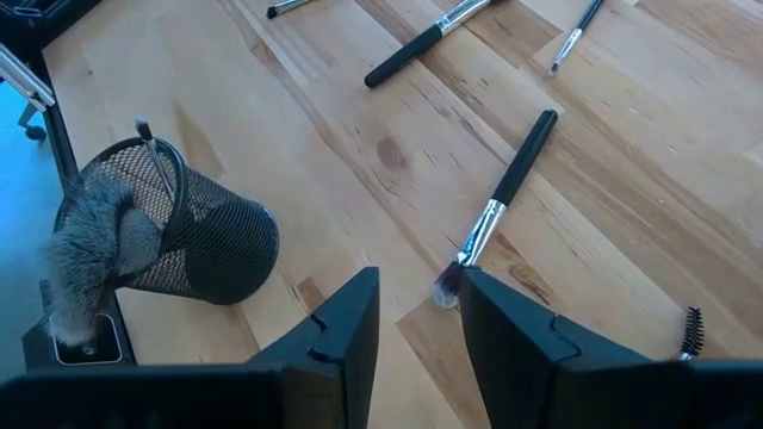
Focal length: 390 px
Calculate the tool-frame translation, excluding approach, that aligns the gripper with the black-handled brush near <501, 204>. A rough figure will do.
Right by 6 centimetres, down by 2 centimetres
